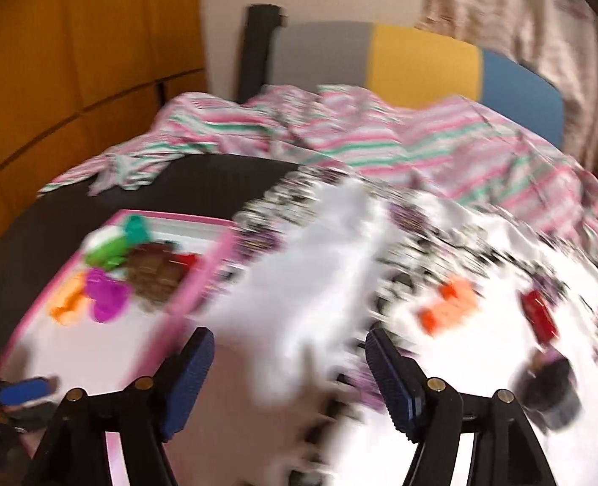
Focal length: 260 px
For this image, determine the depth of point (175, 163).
I'd estimate 469 mm.
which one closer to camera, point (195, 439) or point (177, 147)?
Point (195, 439) is closer.
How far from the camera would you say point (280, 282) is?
I'd estimate 235 mm.
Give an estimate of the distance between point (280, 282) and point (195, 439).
Looks like 153 mm.
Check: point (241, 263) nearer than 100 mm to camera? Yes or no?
no
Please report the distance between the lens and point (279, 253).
Depth: 262 mm.
